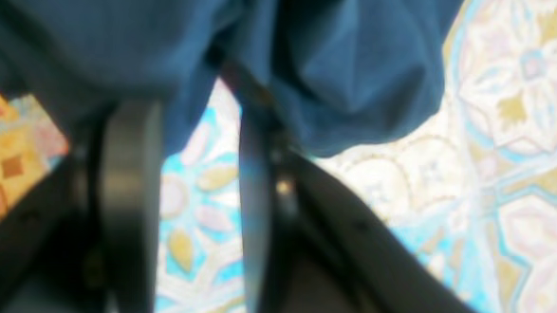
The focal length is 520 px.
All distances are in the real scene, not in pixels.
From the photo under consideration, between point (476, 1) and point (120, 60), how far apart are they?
17.3cm

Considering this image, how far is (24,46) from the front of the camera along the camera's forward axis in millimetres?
155

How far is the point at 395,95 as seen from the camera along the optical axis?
0.652ft

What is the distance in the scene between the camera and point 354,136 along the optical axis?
7.95 inches

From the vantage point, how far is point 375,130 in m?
0.203

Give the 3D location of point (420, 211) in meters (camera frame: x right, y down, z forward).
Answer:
(0.061, 0.025, 0.245)

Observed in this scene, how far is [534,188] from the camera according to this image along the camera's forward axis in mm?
268

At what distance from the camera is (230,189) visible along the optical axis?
21.1 centimetres

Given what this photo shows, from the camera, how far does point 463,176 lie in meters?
0.254

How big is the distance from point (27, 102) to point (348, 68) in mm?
118

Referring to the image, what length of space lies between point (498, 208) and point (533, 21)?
0.088 m

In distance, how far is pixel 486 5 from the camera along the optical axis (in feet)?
0.841

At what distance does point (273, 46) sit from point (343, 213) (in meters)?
0.113

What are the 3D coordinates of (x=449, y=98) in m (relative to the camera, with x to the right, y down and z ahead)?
(0.074, -0.026, 0.250)

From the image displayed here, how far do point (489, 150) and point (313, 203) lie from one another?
0.193 metres

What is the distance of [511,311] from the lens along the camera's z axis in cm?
26.5

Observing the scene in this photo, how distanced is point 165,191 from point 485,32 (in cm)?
16.3

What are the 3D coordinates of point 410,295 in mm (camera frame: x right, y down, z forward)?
(16, 18, 69)
